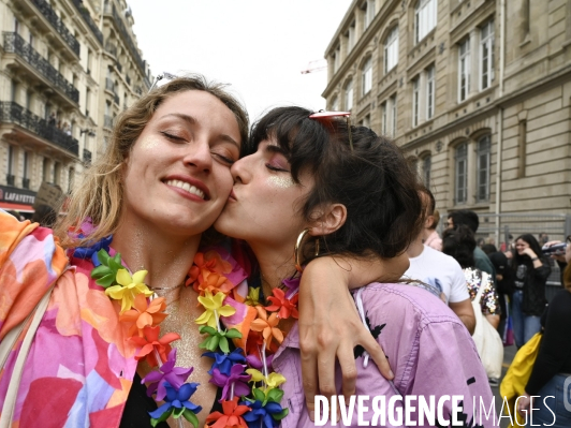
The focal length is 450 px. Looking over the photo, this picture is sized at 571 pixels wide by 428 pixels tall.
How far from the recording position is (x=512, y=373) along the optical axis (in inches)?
131

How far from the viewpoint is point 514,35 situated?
15809 mm

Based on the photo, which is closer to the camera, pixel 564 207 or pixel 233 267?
pixel 233 267

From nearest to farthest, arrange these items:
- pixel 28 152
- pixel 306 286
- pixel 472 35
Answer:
1. pixel 306 286
2. pixel 472 35
3. pixel 28 152

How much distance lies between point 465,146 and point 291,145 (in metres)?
19.2

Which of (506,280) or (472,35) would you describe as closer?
(506,280)

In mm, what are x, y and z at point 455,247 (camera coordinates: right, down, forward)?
(1804, 353, 4852)

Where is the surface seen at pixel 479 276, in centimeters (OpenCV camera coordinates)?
(189, 61, 446)

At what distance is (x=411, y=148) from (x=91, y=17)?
25.0 meters

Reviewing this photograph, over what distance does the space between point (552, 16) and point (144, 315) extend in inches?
651

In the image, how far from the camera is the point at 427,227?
4.91m

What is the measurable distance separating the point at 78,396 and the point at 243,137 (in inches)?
50.7

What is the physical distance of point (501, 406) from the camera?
3.23 metres

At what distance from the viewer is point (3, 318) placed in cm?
133

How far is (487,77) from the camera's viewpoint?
17.9 m

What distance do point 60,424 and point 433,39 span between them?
23.1 metres

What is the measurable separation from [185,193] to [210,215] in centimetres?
15

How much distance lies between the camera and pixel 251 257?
2.21 metres

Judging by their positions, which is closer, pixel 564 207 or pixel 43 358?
pixel 43 358

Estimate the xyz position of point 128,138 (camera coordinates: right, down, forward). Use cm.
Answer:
(-69, -33, 197)

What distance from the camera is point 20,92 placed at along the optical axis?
70.2 ft

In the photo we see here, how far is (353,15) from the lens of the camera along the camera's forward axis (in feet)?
113

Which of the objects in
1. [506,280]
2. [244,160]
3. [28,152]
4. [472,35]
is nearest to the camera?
[244,160]
